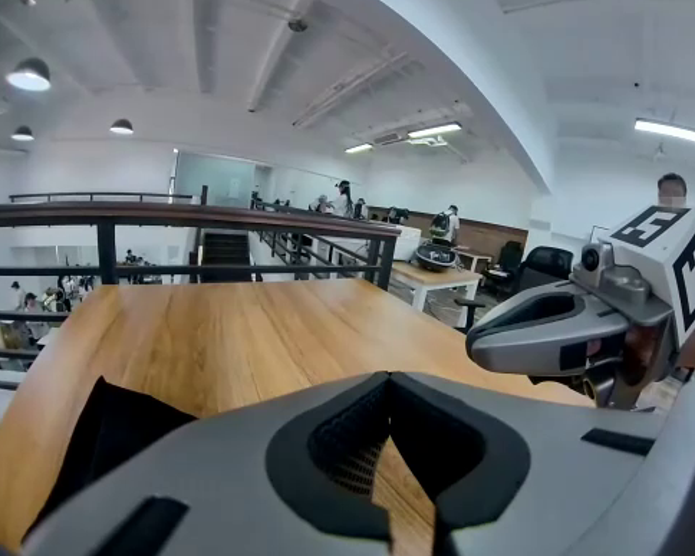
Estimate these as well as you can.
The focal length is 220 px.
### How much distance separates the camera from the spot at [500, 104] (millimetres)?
Depth: 1195 mm.

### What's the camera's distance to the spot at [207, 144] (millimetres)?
Estimated at 4401 mm.

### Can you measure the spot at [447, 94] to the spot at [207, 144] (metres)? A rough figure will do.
Somewhere around 5.35 m.

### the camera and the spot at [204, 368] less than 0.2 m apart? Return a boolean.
False

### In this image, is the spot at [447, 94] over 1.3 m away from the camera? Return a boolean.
True

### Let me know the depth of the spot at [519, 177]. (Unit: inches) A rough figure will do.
I'd estimate 121 in.

